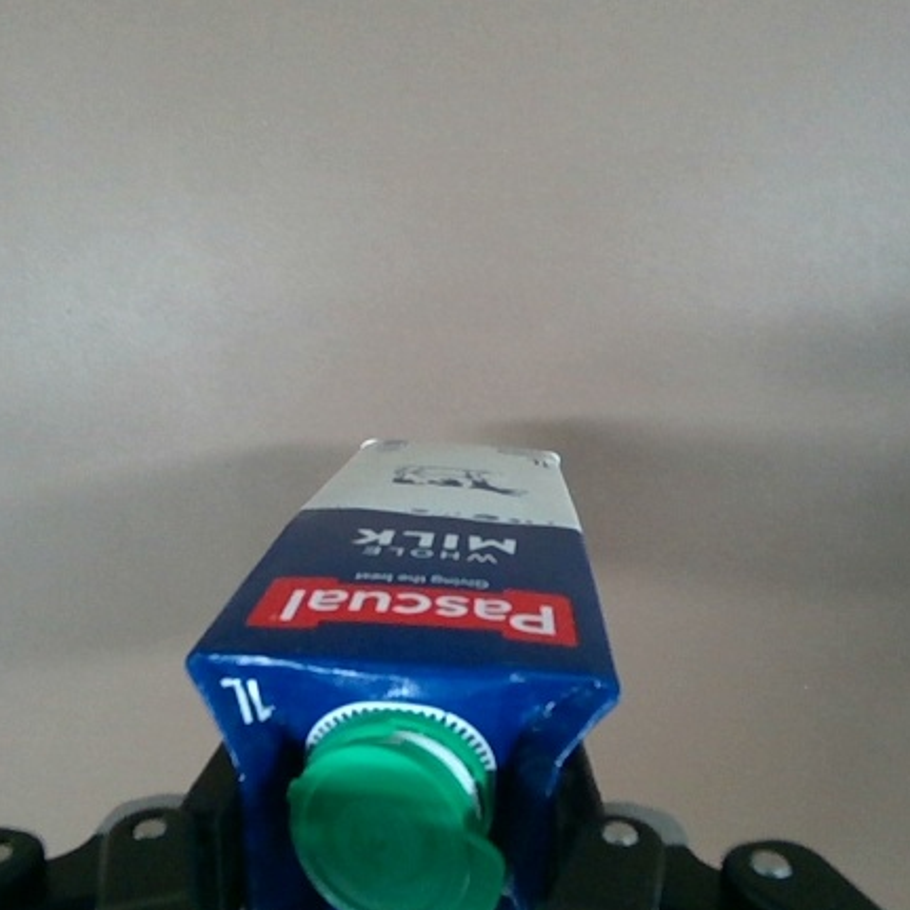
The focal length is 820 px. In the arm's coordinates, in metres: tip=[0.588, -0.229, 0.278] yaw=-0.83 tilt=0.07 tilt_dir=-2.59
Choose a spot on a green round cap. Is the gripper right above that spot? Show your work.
Green round cap: at (392, 795)
Going straight down, the gripper lands at: (406, 787)
Error right in the image ≈ 0.001 m
Error up in the image ≈ 0.022 m
Image right, in the arm's axes = (cos(yaw), sin(yaw)) = (cos(-0.83), sin(-0.83)) = (0.675, -0.738)
Image up, in the arm's axes = (-sin(yaw), cos(yaw)) = (0.738, 0.675)
Move = error right × image right + error up × image up = 0.001 × (0.675, -0.738) + 0.022 × (0.738, 0.675) = (0.017, 0.014) m
Target = tip + move = (0.588, -0.229) + (0.017, 0.014) = (0.605, -0.215) m
Length of the move = √(0.017² + 0.014²) = 0.022 m
Lined up (within 0.02 m)? 0.022 ≥ 0.02, so no
